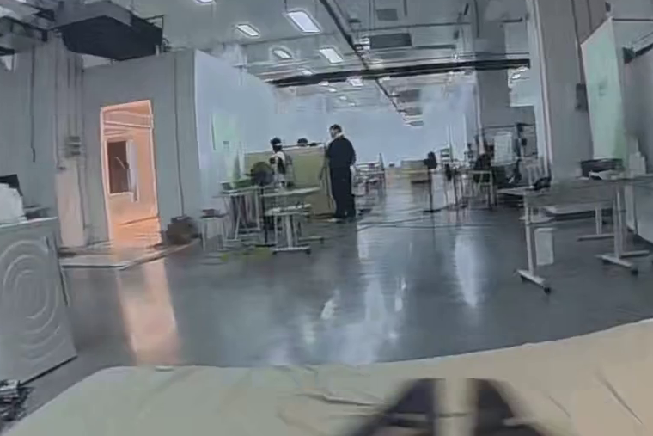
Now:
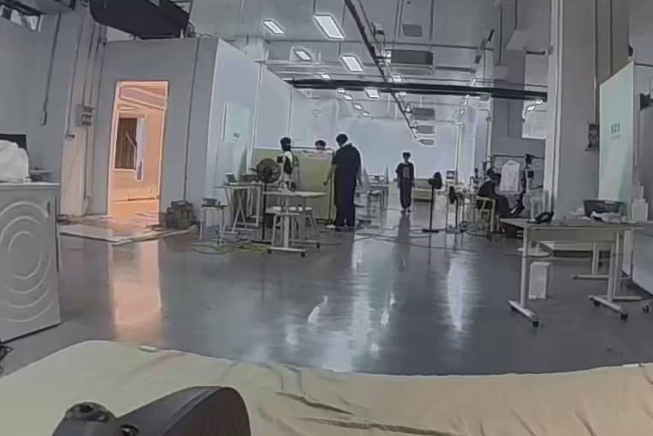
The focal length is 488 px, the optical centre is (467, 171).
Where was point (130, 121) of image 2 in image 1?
[118, 145]
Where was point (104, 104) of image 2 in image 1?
[90, 132]
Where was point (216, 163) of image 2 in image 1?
[209, 174]
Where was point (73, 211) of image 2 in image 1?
[75, 243]
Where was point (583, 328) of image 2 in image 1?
[595, 288]
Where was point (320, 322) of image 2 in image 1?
[335, 316]
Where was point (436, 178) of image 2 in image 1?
[431, 158]
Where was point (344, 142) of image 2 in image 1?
[336, 133]
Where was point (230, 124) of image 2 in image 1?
[218, 132]
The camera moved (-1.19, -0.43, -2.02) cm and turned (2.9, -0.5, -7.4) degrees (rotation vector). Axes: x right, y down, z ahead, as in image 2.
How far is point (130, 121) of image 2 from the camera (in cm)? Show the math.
In image 1: (118, 145)
Lens distortion: too large to triangulate
Depth ≈ 674.1 cm
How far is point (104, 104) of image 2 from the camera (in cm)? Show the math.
In image 1: (90, 132)
Lens distortion: too large to triangulate
Depth ≈ 645.4 cm
